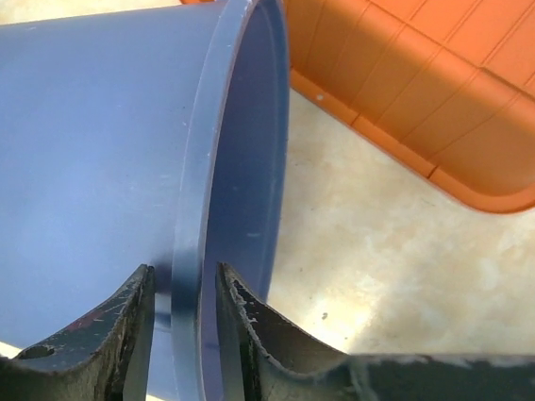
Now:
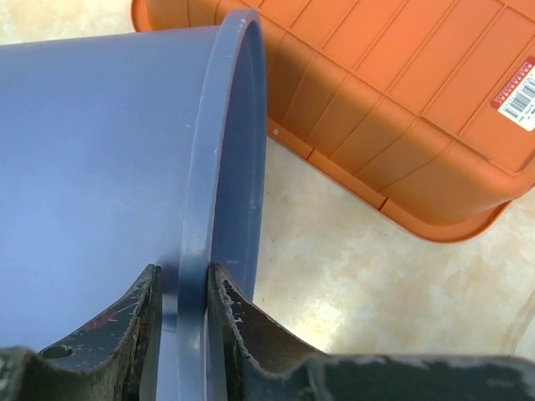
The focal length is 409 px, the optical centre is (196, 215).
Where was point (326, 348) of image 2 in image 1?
[366, 323]
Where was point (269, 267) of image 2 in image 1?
[308, 236]
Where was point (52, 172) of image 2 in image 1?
[99, 97]
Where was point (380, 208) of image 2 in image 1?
[429, 176]
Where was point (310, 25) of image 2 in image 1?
out of view
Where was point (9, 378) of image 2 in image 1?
on the gripper
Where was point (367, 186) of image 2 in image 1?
[415, 153]
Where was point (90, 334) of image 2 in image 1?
on the gripper
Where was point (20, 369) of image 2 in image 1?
on the gripper
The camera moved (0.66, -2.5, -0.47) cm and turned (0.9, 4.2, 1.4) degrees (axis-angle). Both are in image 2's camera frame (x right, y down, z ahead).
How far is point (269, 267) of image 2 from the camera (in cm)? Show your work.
Match in image 1: (308, 236)
Lens distortion: small
With the camera's turn undone = (308, 236) rotated by (-0.9, -4.2, -1.4) degrees = (277, 240)
Disparity in y = 240 - 267 = -27 px
Pixels from centre = 240 - 215 = 25 px
Depth = (focal length * move down - pixels from centre * move ahead) / disparity = (409 * (-2.5) - 25 * (-0.47)) / (-27) = (-1022.5 - (-11.75)) / (-27) = -1010.75 / (-27) = 37.4 cm
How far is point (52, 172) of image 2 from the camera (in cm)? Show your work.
Match in image 1: (99, 97)
Lens distortion: small
With the camera's turn undone = (99, 97) rotated by (-0.9, -4.2, -1.4) degrees = (64, 104)
Disparity in y = 104 - 172 = -68 px
Pixels from centre = 104 - 215 = -111 px
Depth = (focal length * move down - pixels from centre * move ahead) / disparity = (409 * (-2.5) - (-111) * (-0.47)) / (-68) = (-1022.5 - 52.17) / (-68) = -1074.67 / (-68) = 15.8 cm
